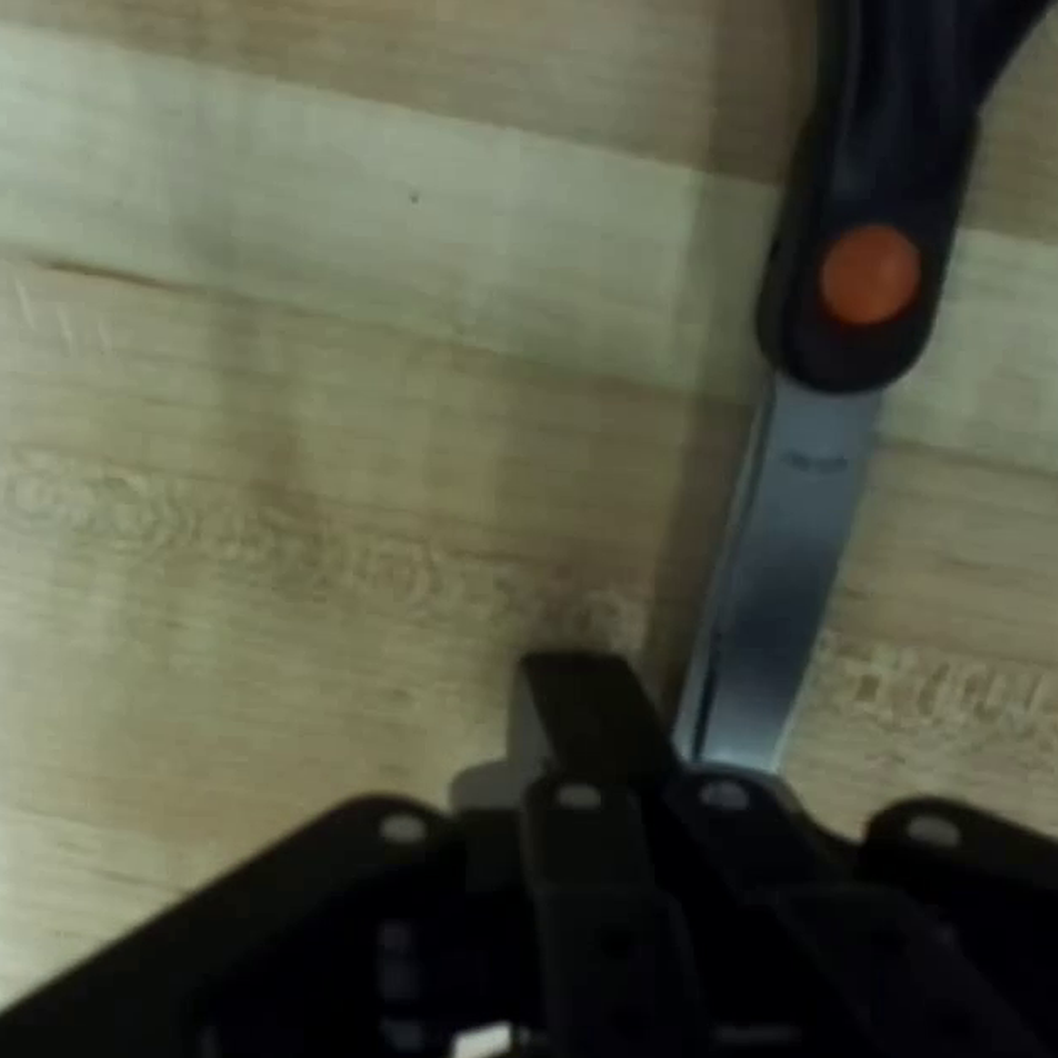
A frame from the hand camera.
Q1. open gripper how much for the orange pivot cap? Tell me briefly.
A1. From the image, the width of the orange pivot cap is estimated at 1.1 centimetres.

